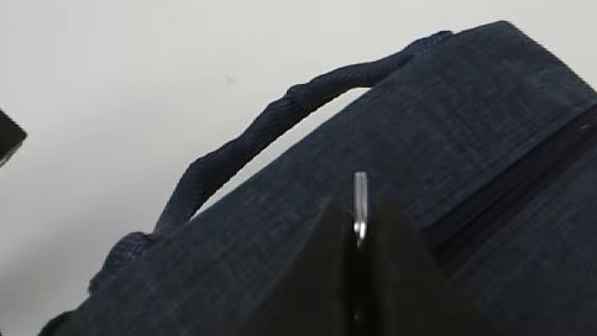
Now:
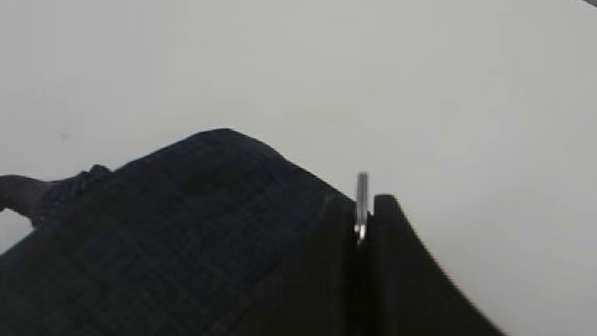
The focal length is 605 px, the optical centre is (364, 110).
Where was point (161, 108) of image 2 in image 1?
[304, 62]
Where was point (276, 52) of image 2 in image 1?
[400, 21]
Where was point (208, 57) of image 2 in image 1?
[341, 22]
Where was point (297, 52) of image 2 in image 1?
[419, 22]
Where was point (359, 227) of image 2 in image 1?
on the gripper
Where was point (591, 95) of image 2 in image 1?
out of view
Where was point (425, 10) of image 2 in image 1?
out of view
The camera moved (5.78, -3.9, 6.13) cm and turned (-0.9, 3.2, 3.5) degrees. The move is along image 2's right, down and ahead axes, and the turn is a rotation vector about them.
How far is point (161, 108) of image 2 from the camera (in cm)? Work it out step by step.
Match in image 1: (304, 62)
Lens distortion: small
Corrected for the turn = (304, 62) rotated by (0.9, -3.2, -3.5) degrees = (266, 57)
Parallax in x = 266 − 161 = 105 px
Pixels from centre = 266 − 364 = -98 px
Depth = (focal length × move right − pixels from centre × move ahead) ÷ parallax = (605 × 5.78 − (-98) × 6.13) ÷ 105 = (3496.9 − (-600.74)) ÷ 105 = 4097.64 ÷ 105 = 39.0 cm
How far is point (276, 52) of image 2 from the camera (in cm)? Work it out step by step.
Match in image 1: (400, 21)
Lens distortion: small
Corrected for the turn = (400, 21) rotated by (0.9, -3.2, -3.5) degrees = (360, 10)
Parallax in x = 360 − 276 = 84 px
Pixels from centre = 360 − 364 = -4 px
Depth = (focal length × move right − pixels from centre × move ahead) ÷ parallax = (605 × 5.78 − (-4) × 6.13) ÷ 84 = (3496.9 − (-24.52)) ÷ 84 = 3521.42 ÷ 84 = 41.9 cm
